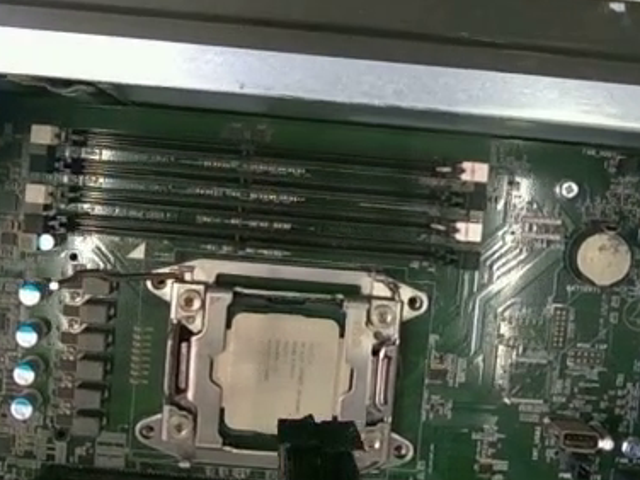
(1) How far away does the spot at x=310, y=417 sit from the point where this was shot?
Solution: Approx. 0.169 m
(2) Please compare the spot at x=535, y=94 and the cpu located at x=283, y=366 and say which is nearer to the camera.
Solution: The spot at x=535, y=94
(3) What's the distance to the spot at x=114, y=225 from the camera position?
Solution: Approx. 0.246 m
